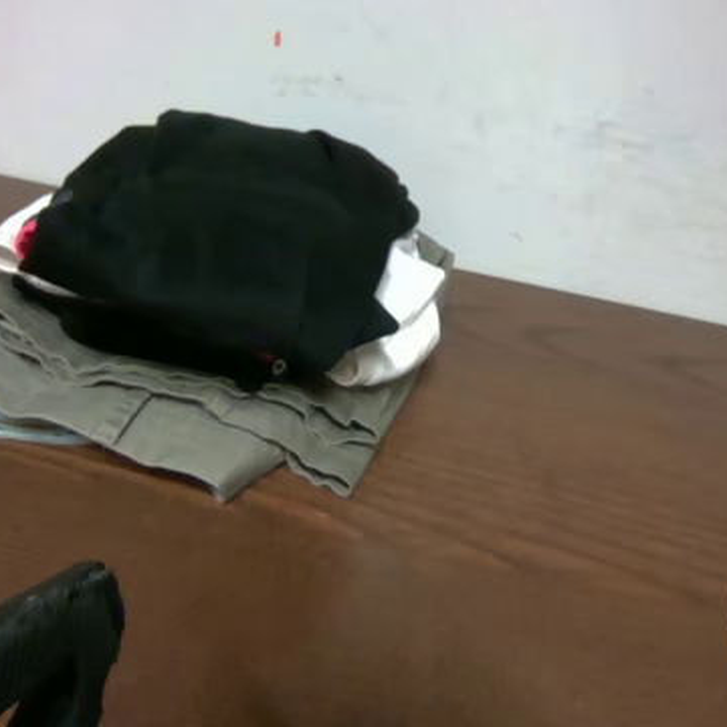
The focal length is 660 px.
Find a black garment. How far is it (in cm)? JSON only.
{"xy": [223, 223], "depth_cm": 34.9}
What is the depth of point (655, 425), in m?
0.450
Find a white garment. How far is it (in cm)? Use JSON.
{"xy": [384, 360], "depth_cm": 37.6}
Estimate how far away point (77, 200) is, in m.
0.354
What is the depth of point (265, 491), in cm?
33.4
